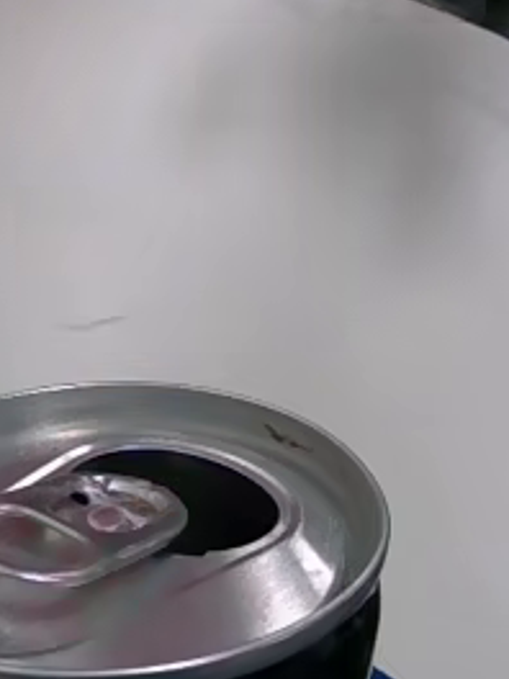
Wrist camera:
### ok so the spot at (253, 127) and the spot at (237, 266), which one is further away from the camera in this shot
1) the spot at (253, 127) 2) the spot at (237, 266)
1

### ok so the spot at (430, 124) and the spot at (487, 497), which one is further away from the camera in this shot
1) the spot at (487, 497) 2) the spot at (430, 124)
2

### ok so the spot at (492, 266) and the spot at (407, 603), which one is further away from the camera in this shot
1) the spot at (407, 603) 2) the spot at (492, 266)
2

### Could you work out the distance between the spot at (487, 497) and the spot at (407, 603)?
1) 3.0 in 2) 5.1 in 3) 1.8 in
1

### So how far away from us is the spot at (78, 14) in this picture?
1) 3.1 in 2) 12.0 in 3) 6.1 in 4) 23.7 in
4

### From the spot at (78, 14), how far is the spot at (237, 266)?
1) 8.7 in 2) 18.8 in
1

### Determine the distance from the spot at (430, 124) to the spot at (492, 266).
1) 5.4 in 2) 11.2 in 3) 48.4 in 4) 23.2 in
1

